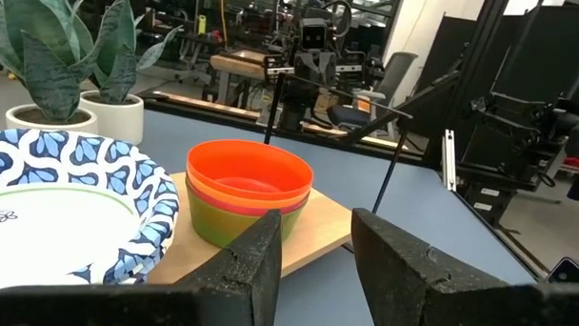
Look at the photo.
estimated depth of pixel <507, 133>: 0.739 m
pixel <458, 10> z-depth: 2.843 m
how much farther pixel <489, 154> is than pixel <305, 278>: 0.479 m
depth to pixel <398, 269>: 0.070 m
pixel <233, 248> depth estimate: 0.074 m
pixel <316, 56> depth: 0.560 m
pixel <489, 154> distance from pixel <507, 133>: 0.079 m
